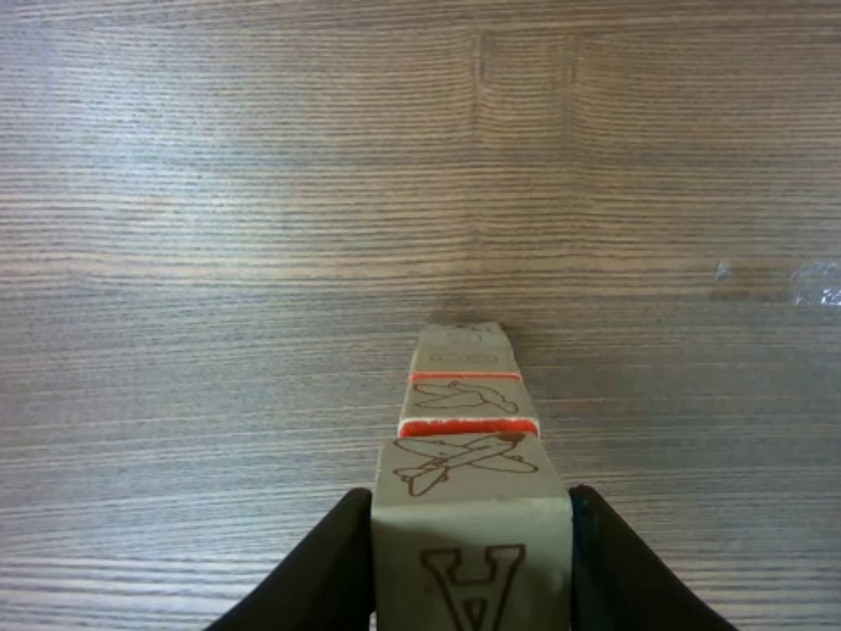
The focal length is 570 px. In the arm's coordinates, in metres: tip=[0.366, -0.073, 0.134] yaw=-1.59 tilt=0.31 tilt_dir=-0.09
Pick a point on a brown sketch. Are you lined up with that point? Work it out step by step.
Brown sketch: at (482, 453)
Where the gripper would land: (468, 518)
Offset right in the image ≈ 0.003 m
Offset up in the image ≈ 0.007 m
Image right, in the arm's axes = (cos(yaw), sin(yaw)) = (cos(-1.59), sin(-1.59)) = (-0.019, -1.000)
Image up, in the arm's axes = (-sin(yaw), cos(yaw)) = (1.000, -0.019)
Move = offset right · image right + offset up · image up = 0.003 · (-0.019, -1.000) + 0.007 · (1.000, -0.019) = (0.007, -0.003) m
Goal = tip + move = (0.366, -0.073) + (0.007, -0.003) = (0.373, -0.076) m
Distance to move = √(0.007² + (-0.003)²) = 0.008 m
Lined up (within 0.02 m)? 0.008 < 0.02, so yes
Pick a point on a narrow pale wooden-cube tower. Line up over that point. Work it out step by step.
Narrow pale wooden-cube tower: at (470, 502)
Where the gripper would land: (468, 518)
Offset right in the image ≈ 0.000 m
Offset up in the image ≈ 0.007 m
Image right, in the arm's axes = (cos(yaw), sin(yaw)) = (cos(-1.59), sin(-1.59)) = (-0.019, -1.000)
Image up, in the arm's axes = (-sin(yaw), cos(yaw)) = (1.000, -0.019)
Move = offset right · image right + offset up · image up = 0.000 · (-0.019, -1.000) + 0.007 · (1.000, -0.019) = (0.007, 0.000) m
Goal = tip + move = (0.366, -0.073) + (0.007, 0.000) = (0.373, -0.073) m
Distance to move = √(0.007² + 0.000²) = 0.007 m
Lined up before moving (within 0.02 m)? 0.007 < 0.02, so yes
